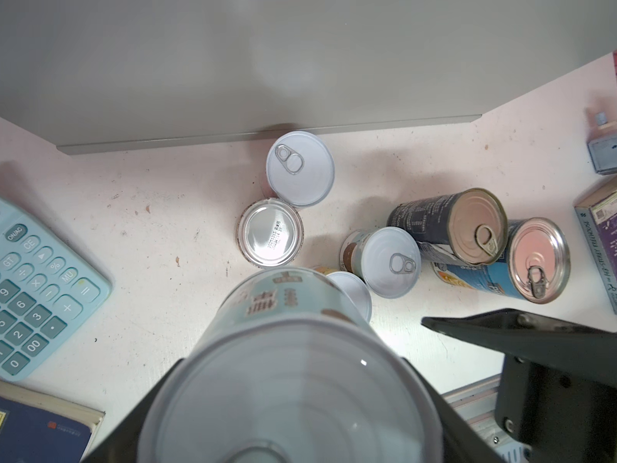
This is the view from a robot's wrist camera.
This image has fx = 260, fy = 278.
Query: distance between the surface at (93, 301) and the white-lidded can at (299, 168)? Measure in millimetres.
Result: 249 millimetres
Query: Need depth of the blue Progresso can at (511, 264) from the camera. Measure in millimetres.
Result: 281 millimetres
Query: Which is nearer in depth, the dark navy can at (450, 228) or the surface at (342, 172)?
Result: the dark navy can at (450, 228)
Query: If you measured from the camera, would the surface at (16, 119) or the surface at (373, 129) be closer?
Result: the surface at (16, 119)
